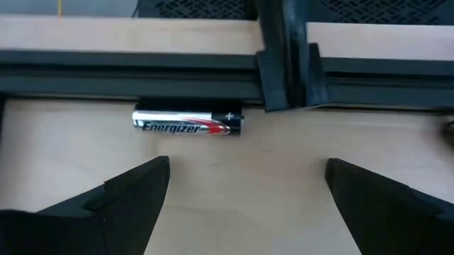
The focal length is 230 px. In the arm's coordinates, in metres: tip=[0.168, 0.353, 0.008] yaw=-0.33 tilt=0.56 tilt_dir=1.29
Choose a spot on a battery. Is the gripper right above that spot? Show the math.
Battery: at (220, 121)
Spot straight below the gripper: (250, 169)
Offset right in the image ≈ -0.013 m
Offset up in the image ≈ 0.021 m
Image right, in the arm's axes = (cos(yaw), sin(yaw)) = (cos(-0.33), sin(-0.33)) = (0.946, -0.324)
Image up, in the arm's axes = (-sin(yaw), cos(yaw)) = (0.324, 0.946)
Move = offset right × image right + offset up × image up = -0.013 × (0.946, -0.324) + 0.021 × (0.324, 0.946) = (-0.005, 0.024) m
New position = tip + move = (0.168, 0.353) + (-0.005, 0.024) = (0.163, 0.377) m
Distance to move = √((-0.005)² + 0.024²) = 0.025 m
Lined up (within 0.02 m)? 0.025 ≥ 0.02, so no
